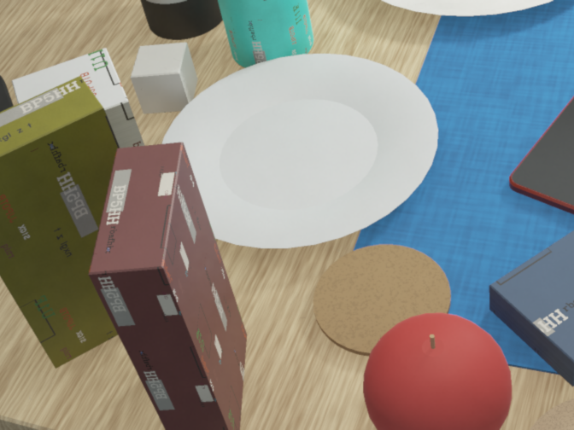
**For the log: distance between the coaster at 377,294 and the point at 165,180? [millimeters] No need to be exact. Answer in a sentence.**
The Euclidean distance from the coaster at 377,294 to the point at 165,180 measures 201 mm.

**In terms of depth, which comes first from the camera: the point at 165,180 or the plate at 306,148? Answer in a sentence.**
Of the two, the point at 165,180 and the plate at 306,148, the one nearest the camera is the point at 165,180.

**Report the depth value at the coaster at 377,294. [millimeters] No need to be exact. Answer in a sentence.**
Judging by eye, the coaster at 377,294 is 641 mm from the camera.

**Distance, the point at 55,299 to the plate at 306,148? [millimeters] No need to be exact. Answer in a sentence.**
The actual distance between the point at 55,299 and the plate at 306,148 is close to 237 mm.

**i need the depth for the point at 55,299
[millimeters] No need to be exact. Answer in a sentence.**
The estimated depth of the point at 55,299 from the camera is 613 mm.

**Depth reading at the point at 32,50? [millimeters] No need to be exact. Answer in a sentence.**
The point at 32,50 appears at a camera distance of 917 mm.

